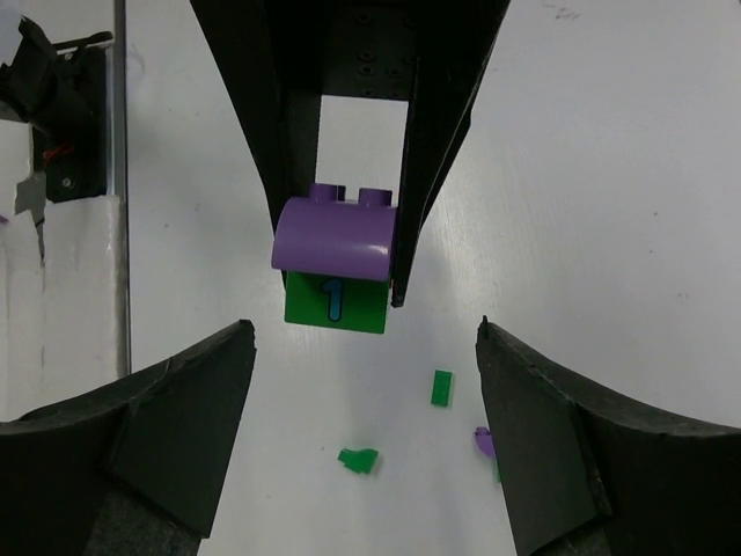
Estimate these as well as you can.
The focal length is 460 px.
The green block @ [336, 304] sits 1.6 centimetres from the gripper's fingertips.
